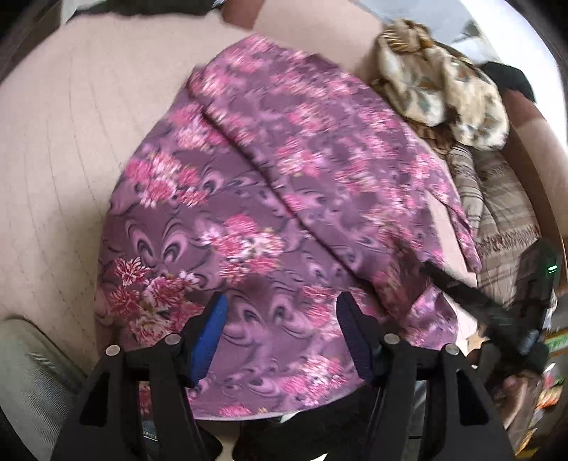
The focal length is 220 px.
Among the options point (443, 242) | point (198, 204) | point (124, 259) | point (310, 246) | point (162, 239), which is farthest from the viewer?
point (443, 242)

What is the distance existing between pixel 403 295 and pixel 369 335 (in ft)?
0.522

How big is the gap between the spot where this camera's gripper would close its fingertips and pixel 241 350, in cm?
5.7

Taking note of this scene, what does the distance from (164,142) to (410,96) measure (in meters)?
0.569

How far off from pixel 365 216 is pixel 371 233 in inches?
1.00

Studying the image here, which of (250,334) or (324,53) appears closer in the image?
(250,334)

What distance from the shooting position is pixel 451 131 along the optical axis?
461 millimetres

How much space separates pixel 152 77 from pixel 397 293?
399 mm

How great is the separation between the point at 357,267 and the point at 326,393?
0.132 metres

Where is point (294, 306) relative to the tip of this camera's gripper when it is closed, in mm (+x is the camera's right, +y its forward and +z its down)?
(10, 42, 22)

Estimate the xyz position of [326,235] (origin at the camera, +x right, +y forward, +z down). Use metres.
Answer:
(0.043, 0.215, -0.002)

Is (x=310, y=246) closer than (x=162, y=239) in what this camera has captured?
No

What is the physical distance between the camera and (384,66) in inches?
15.54

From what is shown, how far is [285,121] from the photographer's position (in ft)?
0.815

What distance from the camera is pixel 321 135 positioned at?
27.3cm

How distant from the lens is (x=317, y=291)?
0.187 meters

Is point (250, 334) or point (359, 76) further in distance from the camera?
point (359, 76)

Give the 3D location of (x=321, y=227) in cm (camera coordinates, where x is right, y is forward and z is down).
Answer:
(3.8, 21.7, -1.1)

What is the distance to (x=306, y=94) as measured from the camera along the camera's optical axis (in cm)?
28.5

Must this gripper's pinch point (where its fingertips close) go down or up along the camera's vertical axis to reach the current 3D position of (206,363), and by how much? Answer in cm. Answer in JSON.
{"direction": "down", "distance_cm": 1.9}

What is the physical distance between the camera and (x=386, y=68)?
396mm

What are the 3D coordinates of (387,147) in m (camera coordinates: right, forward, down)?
(0.192, 0.344, -0.167)

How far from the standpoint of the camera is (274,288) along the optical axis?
6.86 inches

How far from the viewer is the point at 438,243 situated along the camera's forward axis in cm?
28.5

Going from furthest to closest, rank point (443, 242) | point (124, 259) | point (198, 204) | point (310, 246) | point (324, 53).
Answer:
1. point (324, 53)
2. point (443, 242)
3. point (310, 246)
4. point (198, 204)
5. point (124, 259)

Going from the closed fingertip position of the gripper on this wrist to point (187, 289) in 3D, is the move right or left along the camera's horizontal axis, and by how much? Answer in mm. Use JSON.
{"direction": "left", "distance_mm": 68}
